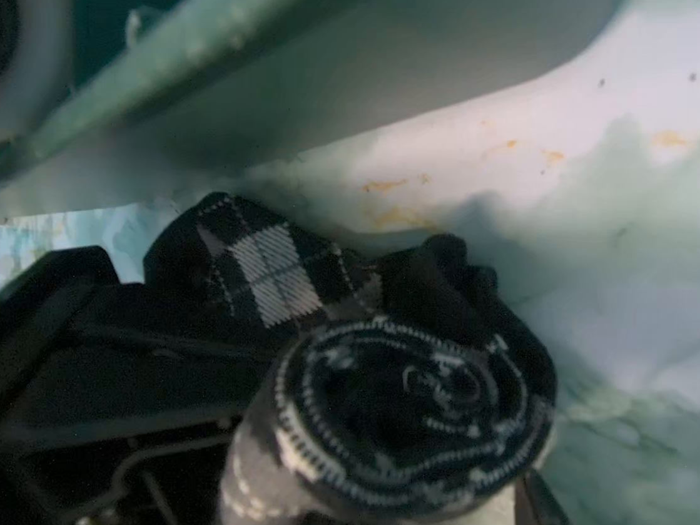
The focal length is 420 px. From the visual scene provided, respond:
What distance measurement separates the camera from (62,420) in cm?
8.5

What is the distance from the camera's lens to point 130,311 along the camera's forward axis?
0.105 metres

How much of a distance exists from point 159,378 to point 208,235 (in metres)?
0.063

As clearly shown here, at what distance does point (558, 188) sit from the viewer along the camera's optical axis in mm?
91

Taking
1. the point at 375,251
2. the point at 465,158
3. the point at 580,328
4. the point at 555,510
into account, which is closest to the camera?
the point at 555,510

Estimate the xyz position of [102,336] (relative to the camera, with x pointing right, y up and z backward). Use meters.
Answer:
(-0.050, -0.014, -0.099)

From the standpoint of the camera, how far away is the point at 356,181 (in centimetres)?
13.9

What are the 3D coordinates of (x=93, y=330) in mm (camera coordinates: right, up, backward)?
(-52, -13, -99)

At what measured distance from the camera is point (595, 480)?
8.6 centimetres

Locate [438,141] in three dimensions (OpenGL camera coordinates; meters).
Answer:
(0.026, 0.032, -0.115)

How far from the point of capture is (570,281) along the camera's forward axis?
8.9 centimetres

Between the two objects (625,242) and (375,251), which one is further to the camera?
(375,251)

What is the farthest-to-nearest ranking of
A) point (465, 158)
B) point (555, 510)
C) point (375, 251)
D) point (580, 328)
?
point (375, 251) → point (465, 158) → point (580, 328) → point (555, 510)

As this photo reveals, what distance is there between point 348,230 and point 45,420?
0.279 ft

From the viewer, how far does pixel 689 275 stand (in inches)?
2.86

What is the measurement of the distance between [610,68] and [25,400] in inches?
5.06

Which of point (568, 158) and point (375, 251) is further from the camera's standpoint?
point (375, 251)

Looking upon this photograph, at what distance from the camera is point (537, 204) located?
0.311 feet

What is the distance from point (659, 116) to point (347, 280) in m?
0.087

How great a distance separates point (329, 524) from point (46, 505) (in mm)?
54

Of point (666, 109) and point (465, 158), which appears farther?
point (465, 158)

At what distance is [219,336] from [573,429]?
83mm

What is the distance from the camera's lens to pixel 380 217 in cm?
13.1
